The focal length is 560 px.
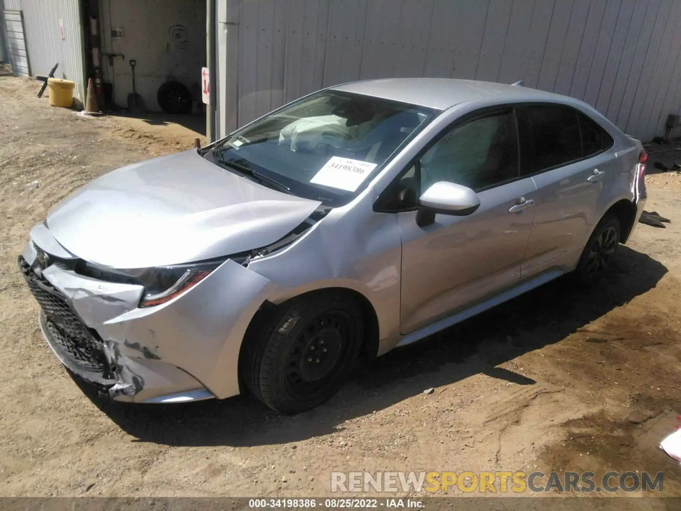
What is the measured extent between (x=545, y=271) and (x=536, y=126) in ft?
3.55

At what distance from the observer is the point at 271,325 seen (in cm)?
266

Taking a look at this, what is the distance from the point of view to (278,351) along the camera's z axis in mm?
2701

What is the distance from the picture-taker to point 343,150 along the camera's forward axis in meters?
3.32

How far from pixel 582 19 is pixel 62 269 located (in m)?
9.75

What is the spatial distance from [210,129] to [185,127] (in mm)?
3681

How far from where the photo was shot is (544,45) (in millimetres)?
9266

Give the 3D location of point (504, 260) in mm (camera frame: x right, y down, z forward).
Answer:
(1092, 32, 3688)

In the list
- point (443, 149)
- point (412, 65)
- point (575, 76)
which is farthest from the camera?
point (575, 76)

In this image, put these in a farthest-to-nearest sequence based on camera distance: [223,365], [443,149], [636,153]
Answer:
[636,153] → [443,149] → [223,365]

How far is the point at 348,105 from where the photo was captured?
12.3 ft

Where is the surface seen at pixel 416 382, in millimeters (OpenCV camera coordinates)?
(462, 773, 3385)

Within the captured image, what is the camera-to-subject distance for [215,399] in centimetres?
309

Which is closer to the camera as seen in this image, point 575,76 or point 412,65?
point 412,65

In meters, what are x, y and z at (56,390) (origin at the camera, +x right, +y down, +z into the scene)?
(-1.56, 0.74, 3.05)

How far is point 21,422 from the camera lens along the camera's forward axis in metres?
2.80

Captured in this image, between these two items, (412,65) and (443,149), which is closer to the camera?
(443,149)

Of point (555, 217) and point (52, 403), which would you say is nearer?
point (52, 403)

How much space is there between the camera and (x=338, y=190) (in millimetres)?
3057

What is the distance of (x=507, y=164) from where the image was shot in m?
3.65

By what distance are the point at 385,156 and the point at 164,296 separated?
1.46 m

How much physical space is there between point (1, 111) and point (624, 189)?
10053 millimetres

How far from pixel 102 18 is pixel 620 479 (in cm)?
1145
